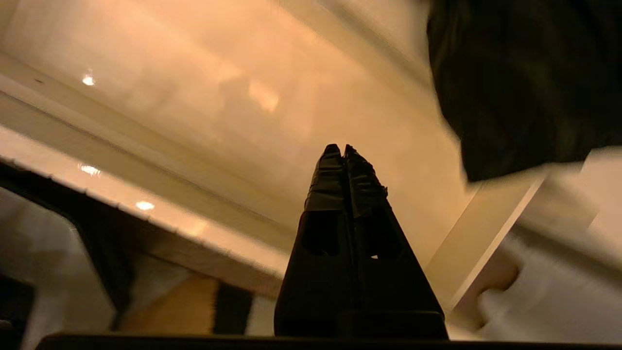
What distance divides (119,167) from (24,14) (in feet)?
0.51

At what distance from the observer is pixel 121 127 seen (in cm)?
30.6

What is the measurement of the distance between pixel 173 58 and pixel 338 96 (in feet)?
0.57

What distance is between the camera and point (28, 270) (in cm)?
36.7

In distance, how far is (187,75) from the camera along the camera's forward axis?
1.029 feet

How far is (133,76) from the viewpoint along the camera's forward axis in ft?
0.99

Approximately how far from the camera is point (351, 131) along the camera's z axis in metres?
0.37

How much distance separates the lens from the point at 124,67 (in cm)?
30.0

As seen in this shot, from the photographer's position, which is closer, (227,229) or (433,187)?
(227,229)

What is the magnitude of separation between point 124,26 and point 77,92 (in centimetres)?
7.6

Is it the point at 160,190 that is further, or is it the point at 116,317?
the point at 116,317

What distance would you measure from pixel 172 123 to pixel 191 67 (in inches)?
2.36

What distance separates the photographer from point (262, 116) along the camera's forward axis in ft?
1.12

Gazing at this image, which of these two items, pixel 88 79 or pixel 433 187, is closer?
pixel 88 79

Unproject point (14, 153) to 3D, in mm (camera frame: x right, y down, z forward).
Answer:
(-228, -18, 236)

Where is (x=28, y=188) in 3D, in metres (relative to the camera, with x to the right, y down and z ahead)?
(-0.316, 0.013, 0.344)

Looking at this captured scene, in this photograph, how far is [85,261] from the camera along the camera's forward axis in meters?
0.38

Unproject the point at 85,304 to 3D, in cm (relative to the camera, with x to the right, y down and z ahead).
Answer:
(-28.7, 16.0, 39.1)

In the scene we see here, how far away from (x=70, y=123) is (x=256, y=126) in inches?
6.79

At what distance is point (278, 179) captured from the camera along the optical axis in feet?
1.21

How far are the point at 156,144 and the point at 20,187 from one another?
16.8 centimetres
